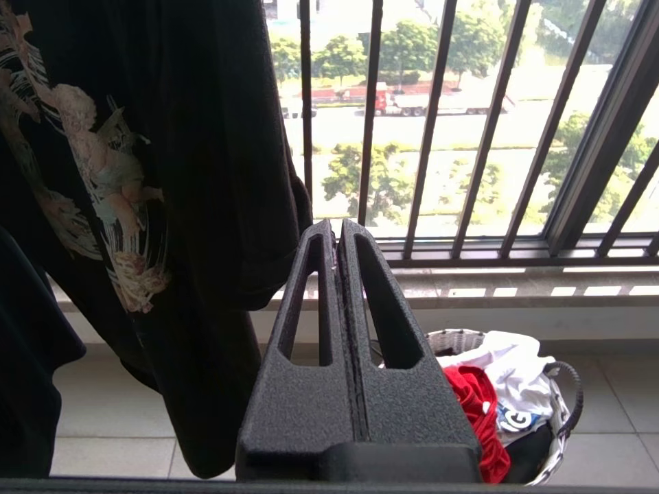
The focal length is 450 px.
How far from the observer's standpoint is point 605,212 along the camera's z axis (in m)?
1.175

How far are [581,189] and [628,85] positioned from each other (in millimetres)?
249

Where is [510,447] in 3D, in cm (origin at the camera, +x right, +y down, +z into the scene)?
(32.7, 36.6, 83.4)

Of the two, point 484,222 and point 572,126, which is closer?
point 572,126

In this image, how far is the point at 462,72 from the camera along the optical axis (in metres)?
0.887

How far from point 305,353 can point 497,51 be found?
908mm

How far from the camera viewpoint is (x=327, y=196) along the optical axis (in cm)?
109.0

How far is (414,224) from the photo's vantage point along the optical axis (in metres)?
1.113

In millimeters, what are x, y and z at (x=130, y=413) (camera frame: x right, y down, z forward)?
(-556, 463, 1191)

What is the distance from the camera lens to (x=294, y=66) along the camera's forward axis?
0.856 m

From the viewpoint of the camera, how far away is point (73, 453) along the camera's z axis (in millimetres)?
1111

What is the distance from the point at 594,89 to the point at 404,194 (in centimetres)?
43.2

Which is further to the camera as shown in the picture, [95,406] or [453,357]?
[95,406]

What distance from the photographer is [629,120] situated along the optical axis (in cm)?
97.2

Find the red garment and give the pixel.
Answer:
(473,405)

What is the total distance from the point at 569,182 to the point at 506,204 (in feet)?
0.489

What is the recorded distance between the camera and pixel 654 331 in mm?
1296

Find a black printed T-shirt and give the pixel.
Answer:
[62,172]
